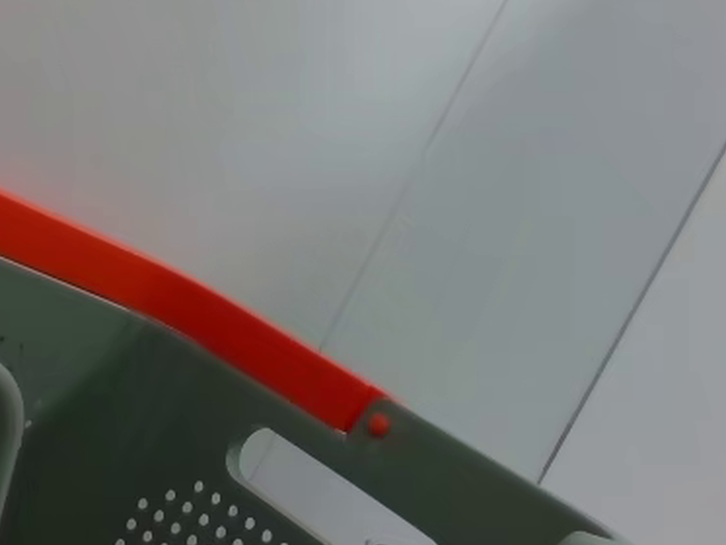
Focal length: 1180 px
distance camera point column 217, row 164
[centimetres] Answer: around 54.3 cm
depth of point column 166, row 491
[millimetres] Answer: around 494 mm
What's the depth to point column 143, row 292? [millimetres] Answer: around 504 mm
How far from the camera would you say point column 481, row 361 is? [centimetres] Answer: around 80.4 cm
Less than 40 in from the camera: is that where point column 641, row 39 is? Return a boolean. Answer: true
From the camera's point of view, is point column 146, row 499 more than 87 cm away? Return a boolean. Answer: false
